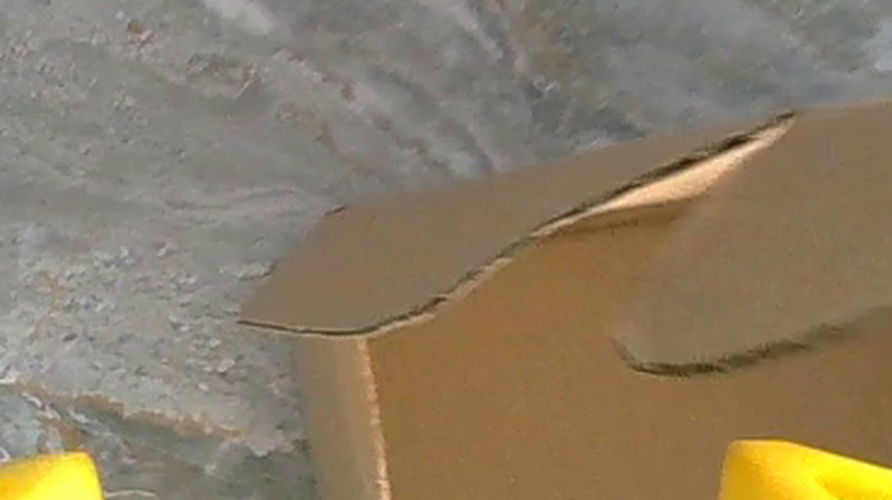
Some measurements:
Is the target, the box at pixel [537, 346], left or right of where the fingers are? right
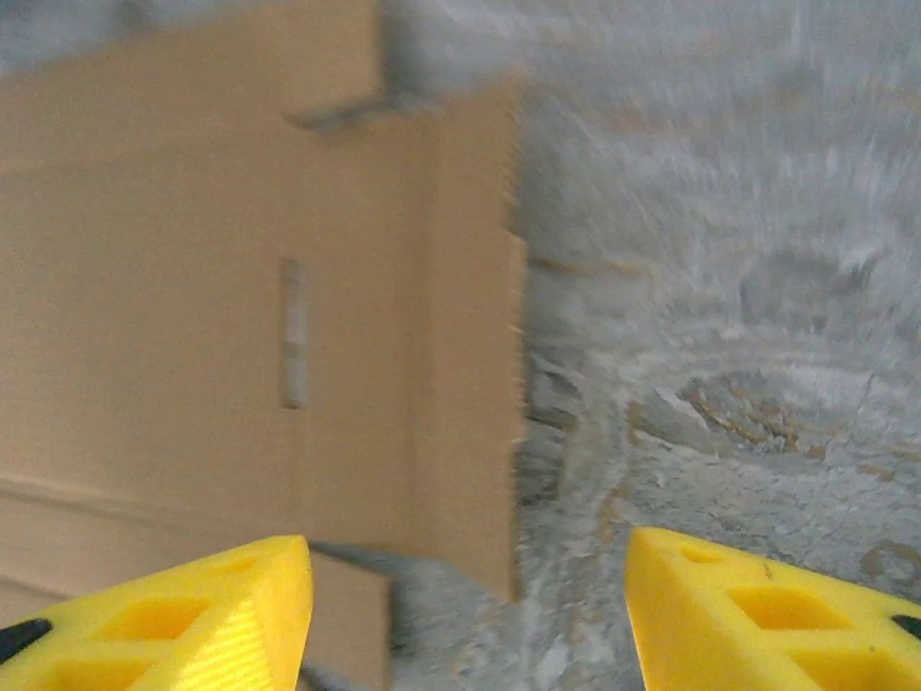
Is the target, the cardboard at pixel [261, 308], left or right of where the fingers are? left
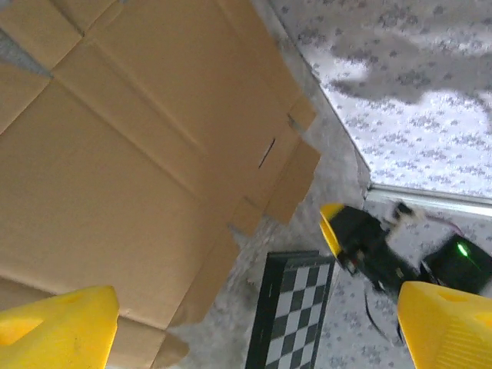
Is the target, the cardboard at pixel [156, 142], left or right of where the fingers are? left
